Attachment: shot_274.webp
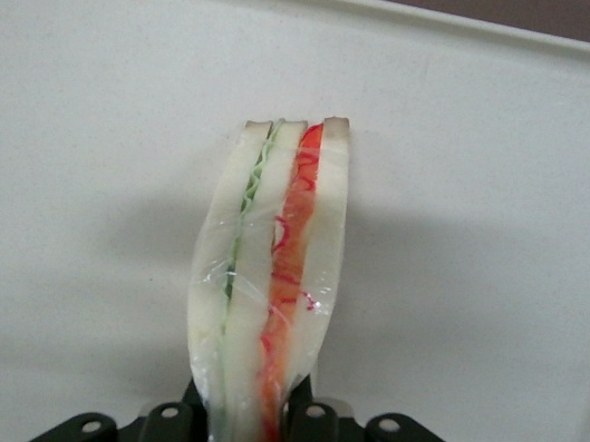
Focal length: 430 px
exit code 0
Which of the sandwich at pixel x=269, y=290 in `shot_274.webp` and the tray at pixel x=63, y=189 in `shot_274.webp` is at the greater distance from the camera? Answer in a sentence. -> Between the sandwich at pixel x=269, y=290 in `shot_274.webp` and the tray at pixel x=63, y=189 in `shot_274.webp`, the greater distance from the camera belongs to the tray.
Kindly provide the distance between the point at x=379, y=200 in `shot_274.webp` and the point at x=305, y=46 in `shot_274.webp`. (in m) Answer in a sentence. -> The vector from the point at x=379, y=200 in `shot_274.webp` to the point at x=305, y=46 in `shot_274.webp` has a length of 0.076 meters.
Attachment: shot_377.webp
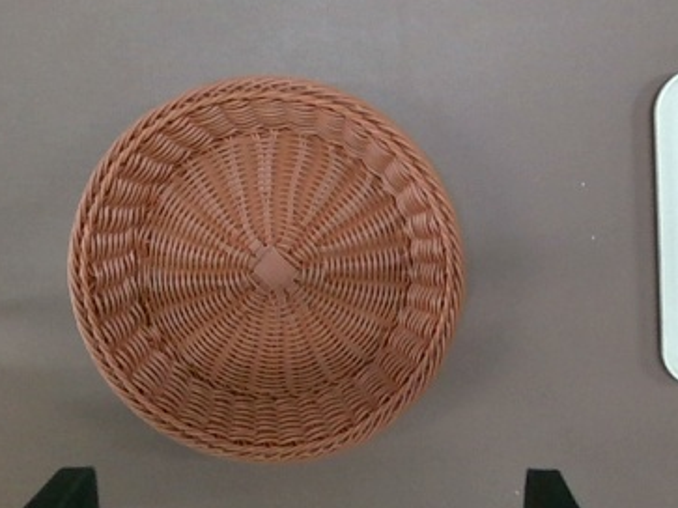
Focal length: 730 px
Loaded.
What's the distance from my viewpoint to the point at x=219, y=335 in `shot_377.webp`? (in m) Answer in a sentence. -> The z-distance from the camera to the point at x=219, y=335 in `shot_377.webp` is 0.597 meters.
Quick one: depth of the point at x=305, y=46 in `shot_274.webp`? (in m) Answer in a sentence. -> The point at x=305, y=46 in `shot_274.webp` lies at roughly 0.189 meters from the camera.
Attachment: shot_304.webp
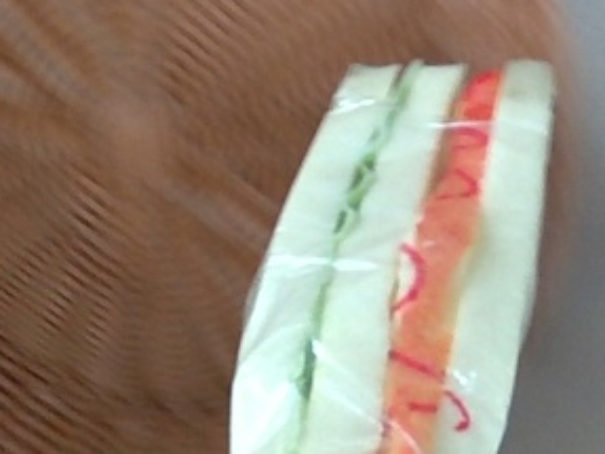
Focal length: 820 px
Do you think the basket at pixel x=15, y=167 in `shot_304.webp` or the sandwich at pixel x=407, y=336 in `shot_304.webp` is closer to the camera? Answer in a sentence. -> Of the basket at pixel x=15, y=167 in `shot_304.webp` and the sandwich at pixel x=407, y=336 in `shot_304.webp`, the camera is closer to the sandwich.
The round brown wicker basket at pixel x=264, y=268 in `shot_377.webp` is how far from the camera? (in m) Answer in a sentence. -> The camera's distance to the round brown wicker basket at pixel x=264, y=268 in `shot_377.webp` comes out to 0.588 meters.
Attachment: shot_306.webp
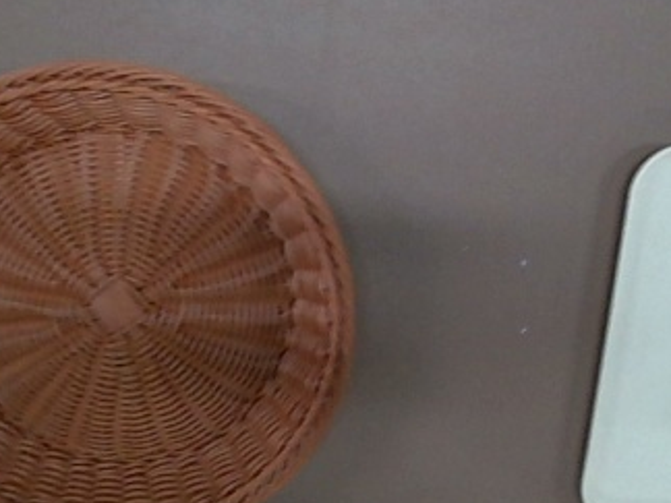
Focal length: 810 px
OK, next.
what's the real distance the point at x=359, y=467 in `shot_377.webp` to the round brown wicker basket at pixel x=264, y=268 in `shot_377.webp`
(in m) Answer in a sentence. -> The actual distance between the point at x=359, y=467 in `shot_377.webp` and the round brown wicker basket at pixel x=264, y=268 in `shot_377.webp` is close to 0.195 meters.
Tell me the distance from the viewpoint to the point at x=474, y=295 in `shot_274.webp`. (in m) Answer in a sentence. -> The z-distance from the camera to the point at x=474, y=295 in `shot_274.webp` is 0.213 meters.
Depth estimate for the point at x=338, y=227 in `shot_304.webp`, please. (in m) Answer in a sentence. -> The range from the camera to the point at x=338, y=227 in `shot_304.webp` is 0.151 meters.
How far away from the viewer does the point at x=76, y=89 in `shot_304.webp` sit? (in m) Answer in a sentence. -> Relative to the camera, the point at x=76, y=89 in `shot_304.webp` sits at a depth of 0.315 meters.
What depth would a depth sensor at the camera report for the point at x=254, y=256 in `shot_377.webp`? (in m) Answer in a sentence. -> From the lens, the point at x=254, y=256 in `shot_377.webp` is about 0.588 meters away.
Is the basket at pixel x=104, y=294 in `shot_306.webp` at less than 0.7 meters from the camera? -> Yes
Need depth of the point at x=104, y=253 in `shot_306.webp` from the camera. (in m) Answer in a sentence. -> The point at x=104, y=253 in `shot_306.webp` appears at a camera distance of 0.499 meters.
